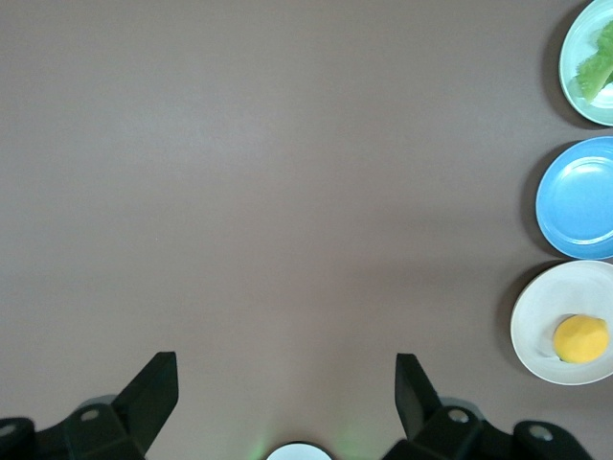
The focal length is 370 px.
Say the depth of the lemon. Give it in cm. -> roughly 60.6 centimetres
100 centimetres — is the lettuce closer than that to the camera? -> yes
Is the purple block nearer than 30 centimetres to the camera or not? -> No purple block in view, so I can't say.
Camera distance of the spot at pixel 507,99 (cm)? -> roughly 58.8 centimetres
